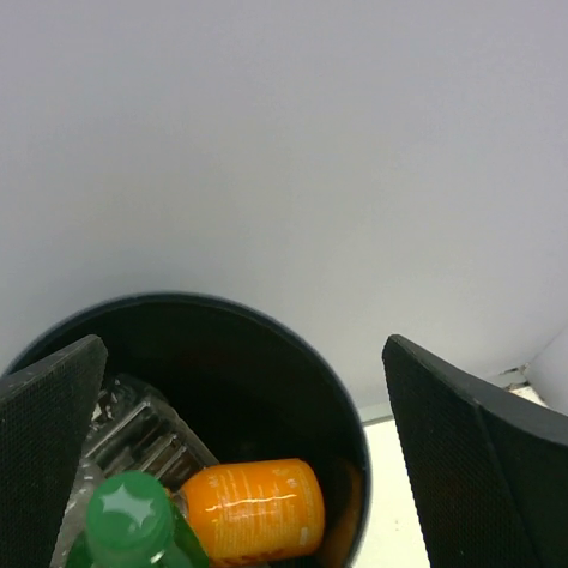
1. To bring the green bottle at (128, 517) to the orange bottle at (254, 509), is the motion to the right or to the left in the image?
right
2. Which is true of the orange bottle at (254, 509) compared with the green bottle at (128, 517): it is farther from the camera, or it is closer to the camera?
farther
